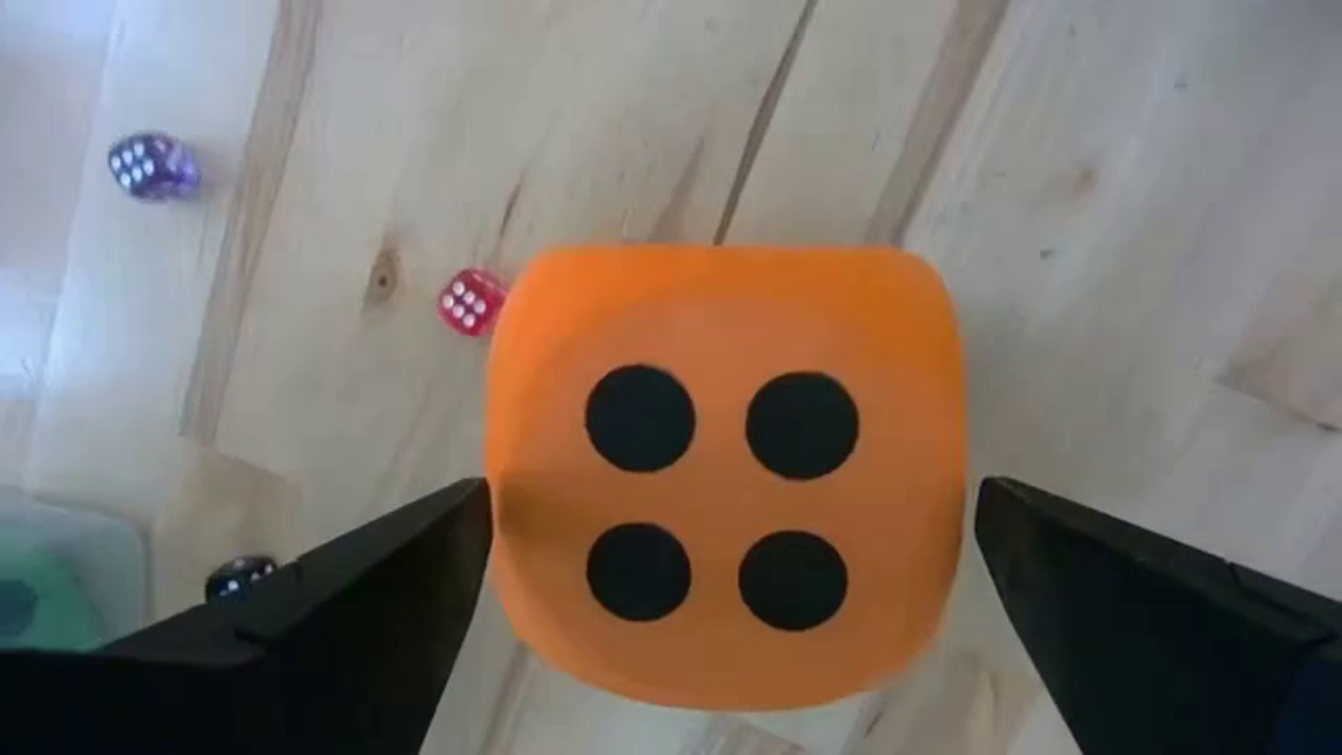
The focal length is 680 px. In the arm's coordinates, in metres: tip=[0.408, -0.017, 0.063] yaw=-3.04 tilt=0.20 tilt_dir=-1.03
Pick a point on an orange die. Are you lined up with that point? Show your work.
Orange die: pixel (722, 483)
Spot straight below the gripper: (739, 500)
Offset right in the image ≈ -0.003 m
Offset up in the image ≈ 0.003 m
Image right, in the arm's axes = (cos(yaw), sin(yaw)) = (cos(-3.04), sin(-3.04)) = (-0.995, -0.101)
Image up, in the arm's axes = (-sin(yaw), cos(yaw)) = (0.101, -0.995)
Move = offset right × image right + offset up × image up = -0.003 × (-0.995, -0.101) + 0.003 × (0.101, -0.995) = (0.003, -0.003) m
New position = tip + move = (0.408, -0.017) + (0.003, -0.003) = (0.411, -0.020) m
Distance to move = √(0.003² + (-0.003)²) = 0.004 m
Lined up (within 0.02 m)? 0.004 < 0.02, so yes
